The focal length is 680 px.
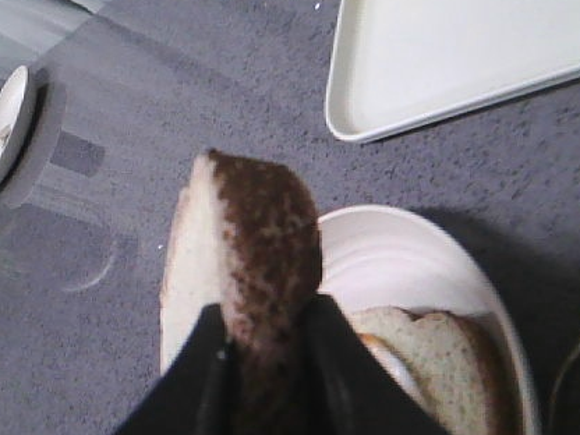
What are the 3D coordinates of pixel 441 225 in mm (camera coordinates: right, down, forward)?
(66, 3, 306)

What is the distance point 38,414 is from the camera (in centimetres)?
57.2

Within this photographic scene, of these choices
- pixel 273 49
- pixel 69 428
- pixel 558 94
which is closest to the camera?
pixel 558 94

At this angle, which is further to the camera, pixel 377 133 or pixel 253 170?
pixel 377 133

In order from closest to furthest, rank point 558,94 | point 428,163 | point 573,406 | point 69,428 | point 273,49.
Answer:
1. point 573,406
2. point 558,94
3. point 428,163
4. point 273,49
5. point 69,428

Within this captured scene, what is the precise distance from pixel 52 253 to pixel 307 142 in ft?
1.291

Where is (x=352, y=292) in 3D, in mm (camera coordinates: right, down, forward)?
(28, 34, 319)

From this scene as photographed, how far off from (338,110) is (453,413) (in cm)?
18.9

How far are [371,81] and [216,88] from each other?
178mm

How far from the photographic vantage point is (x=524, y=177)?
280mm

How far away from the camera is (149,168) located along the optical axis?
566 millimetres

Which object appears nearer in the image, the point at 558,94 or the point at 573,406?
the point at 573,406

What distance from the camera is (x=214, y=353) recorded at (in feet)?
0.311

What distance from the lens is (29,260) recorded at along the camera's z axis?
29.42 inches

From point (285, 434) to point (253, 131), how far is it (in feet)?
1.223

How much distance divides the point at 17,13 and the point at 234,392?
3.414ft

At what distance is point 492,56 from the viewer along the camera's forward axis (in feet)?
1.028

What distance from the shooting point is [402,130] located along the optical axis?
33.3 cm

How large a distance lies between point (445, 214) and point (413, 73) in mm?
87

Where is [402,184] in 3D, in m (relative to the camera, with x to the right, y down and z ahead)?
(0.053, -0.016, 0.327)

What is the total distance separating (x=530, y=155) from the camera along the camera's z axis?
28.2cm

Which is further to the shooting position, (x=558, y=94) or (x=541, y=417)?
(x=558, y=94)

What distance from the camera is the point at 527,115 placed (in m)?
0.288
